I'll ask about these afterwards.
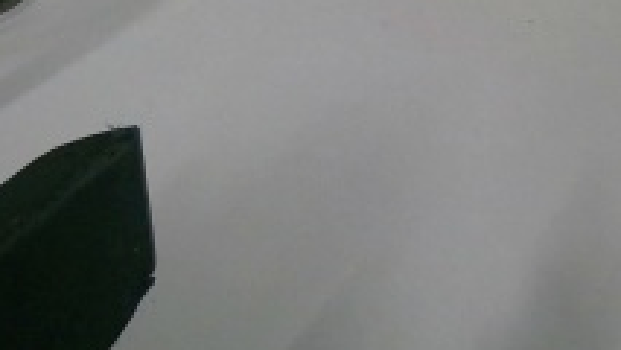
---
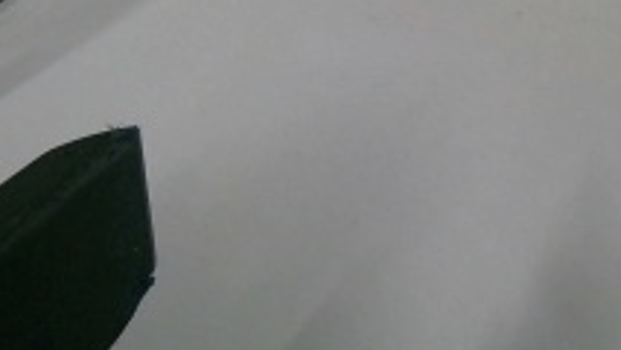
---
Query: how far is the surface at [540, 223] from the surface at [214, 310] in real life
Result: 3.1 inches.
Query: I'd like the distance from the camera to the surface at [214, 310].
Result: 5.5 inches.
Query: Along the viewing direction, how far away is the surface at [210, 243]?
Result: 5.8 inches.
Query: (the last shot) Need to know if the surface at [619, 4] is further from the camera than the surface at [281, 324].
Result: Yes.
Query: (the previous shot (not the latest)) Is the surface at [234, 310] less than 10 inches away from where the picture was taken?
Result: Yes.
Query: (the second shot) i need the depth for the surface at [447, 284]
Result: 5.6 inches.
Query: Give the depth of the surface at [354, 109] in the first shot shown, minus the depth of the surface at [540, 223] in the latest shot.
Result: 0.9 inches.
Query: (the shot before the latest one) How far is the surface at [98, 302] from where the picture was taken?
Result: 3.2 inches.
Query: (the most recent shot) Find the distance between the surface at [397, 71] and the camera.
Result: 7.0 inches.
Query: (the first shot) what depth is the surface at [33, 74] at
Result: 7.0 inches.
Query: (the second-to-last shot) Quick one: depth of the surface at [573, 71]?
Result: 7.2 inches.
